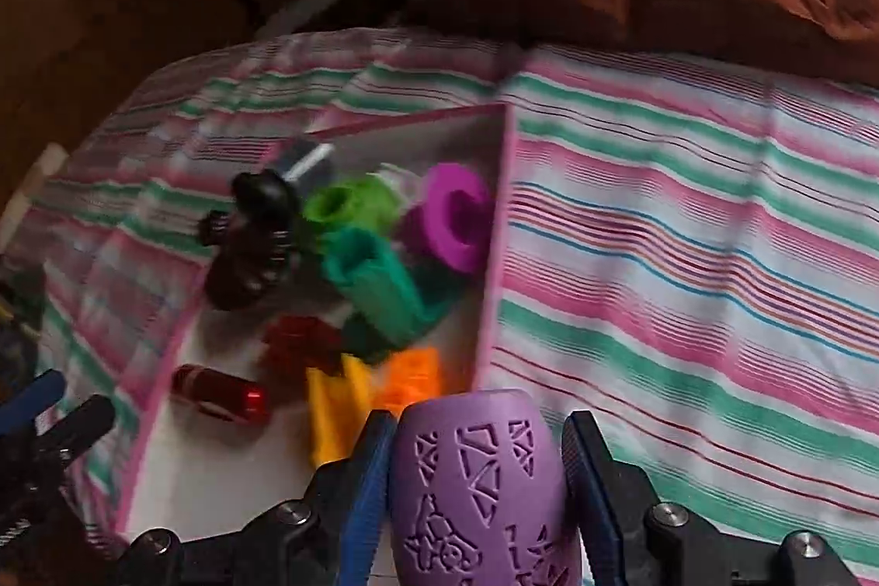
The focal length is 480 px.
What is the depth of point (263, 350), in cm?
26.0
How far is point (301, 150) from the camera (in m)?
0.292
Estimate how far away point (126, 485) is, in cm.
19.3
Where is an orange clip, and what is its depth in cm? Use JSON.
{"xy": [414, 378], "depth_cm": 19.9}
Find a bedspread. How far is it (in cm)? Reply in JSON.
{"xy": [832, 308], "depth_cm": 20.4}
